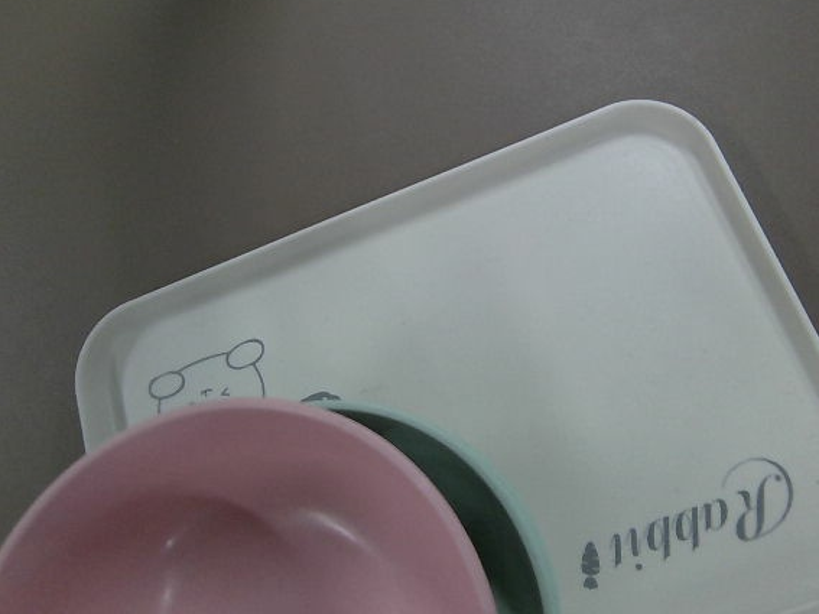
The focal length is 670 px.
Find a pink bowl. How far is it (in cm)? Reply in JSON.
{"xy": [223, 546], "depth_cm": 21.0}
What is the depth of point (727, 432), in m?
0.263
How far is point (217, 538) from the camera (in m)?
0.210
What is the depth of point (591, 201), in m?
0.296
